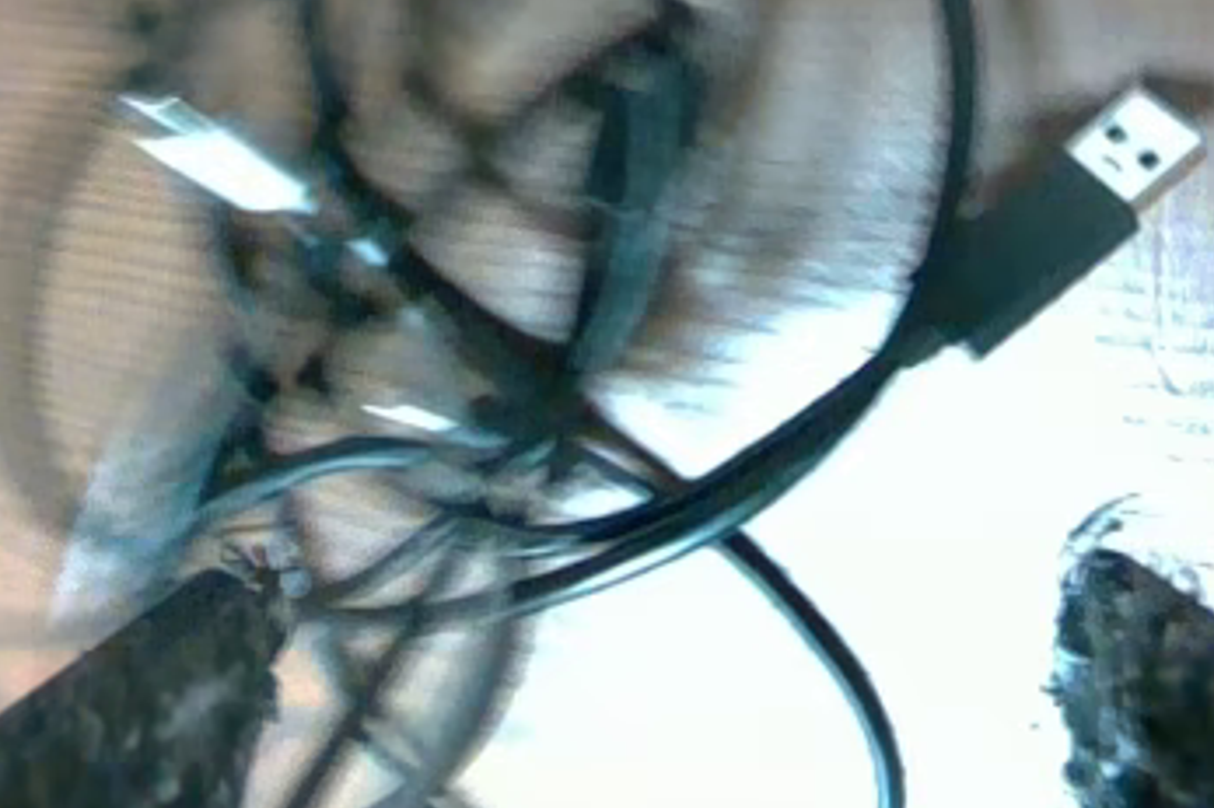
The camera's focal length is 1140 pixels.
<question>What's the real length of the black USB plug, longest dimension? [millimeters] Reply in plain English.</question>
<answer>The estimate for the length of the black USB plug is 43 mm.</answer>
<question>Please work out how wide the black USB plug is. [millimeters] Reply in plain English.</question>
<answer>A grasp on the black USB plug requires a jaw opening of about 15 mm.</answer>
